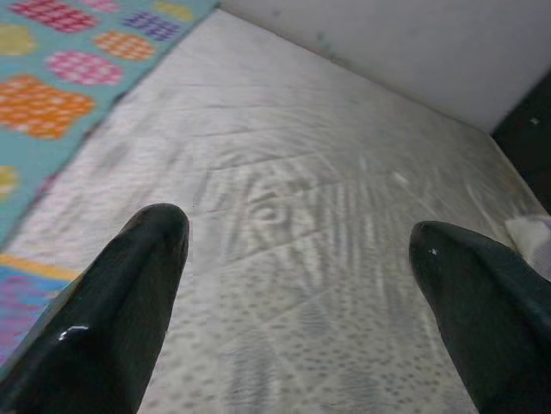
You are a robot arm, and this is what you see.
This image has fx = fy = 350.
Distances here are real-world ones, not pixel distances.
How far do you reckon point [308, 136] is from point [481, 333]?
31.3 inches
I want to know how far point [529, 192] is from point [363, 209].
32.2 inches
Need depth of point [72, 183] from the camera.
19.0 inches
Checking: how far is point [460, 215] from my camera right now?
34.5 inches
Between point [308, 136] and point [481, 333], what's closest to the camera?
point [481, 333]
Estimate the camera's range to point [168, 167].
22.8 inches
